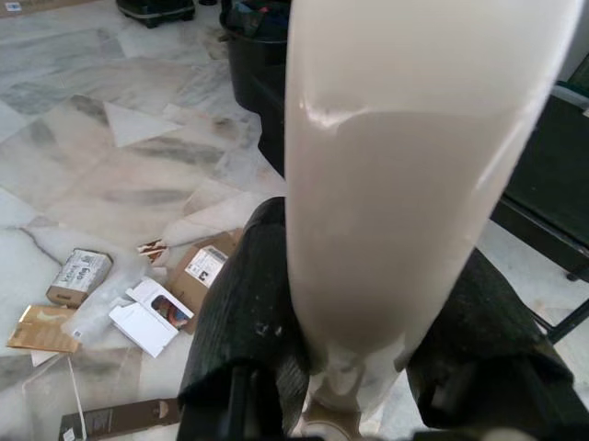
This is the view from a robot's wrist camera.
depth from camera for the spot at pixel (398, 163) 7.0cm, roughly.
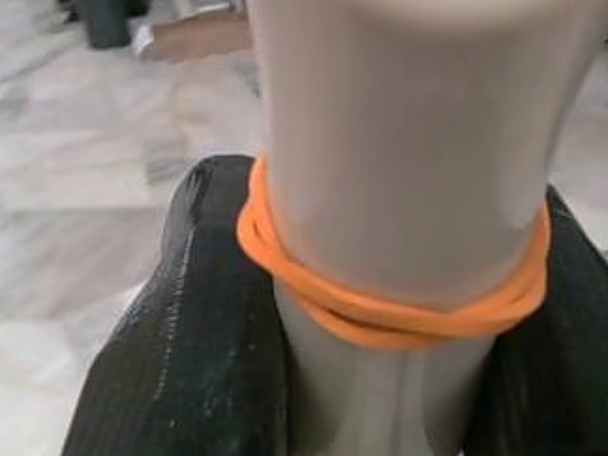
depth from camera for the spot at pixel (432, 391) 7.0cm, roughly.
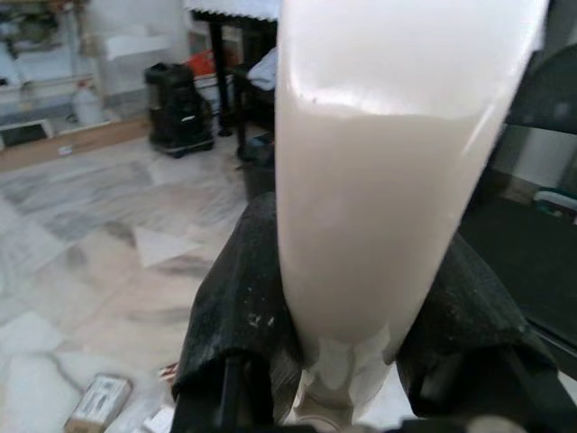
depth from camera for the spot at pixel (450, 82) 6.1cm, roughly.
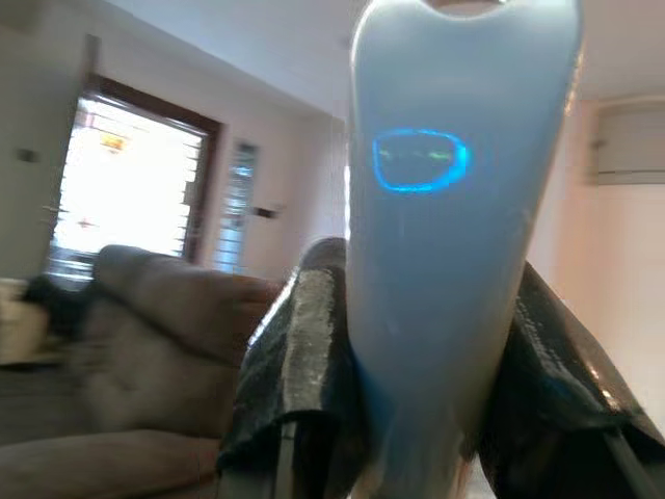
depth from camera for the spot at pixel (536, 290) 6.0cm, roughly.
